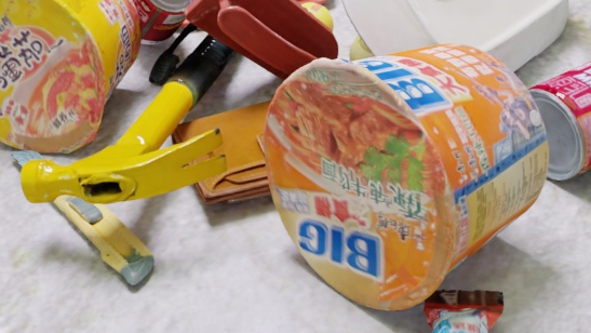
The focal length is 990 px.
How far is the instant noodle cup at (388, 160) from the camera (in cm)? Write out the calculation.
Edges: (265, 164), (548, 164)
Physical size ≈ 17.1 cm
Size in the image = 548 − 265 = 283 px
Depth = focal length × physical size / size in the image = 990 × 17.1 / 283 = 59.8 cm
